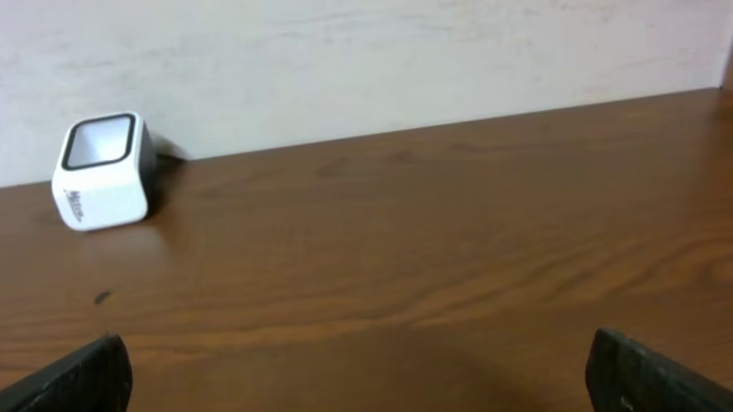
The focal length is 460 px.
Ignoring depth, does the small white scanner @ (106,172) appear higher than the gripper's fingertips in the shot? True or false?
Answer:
True.
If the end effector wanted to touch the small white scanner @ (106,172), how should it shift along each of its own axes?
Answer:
25.1 centimetres left; 8.9 centimetres down; 36.1 centimetres forward.
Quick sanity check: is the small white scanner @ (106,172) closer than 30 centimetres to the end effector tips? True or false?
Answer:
False.
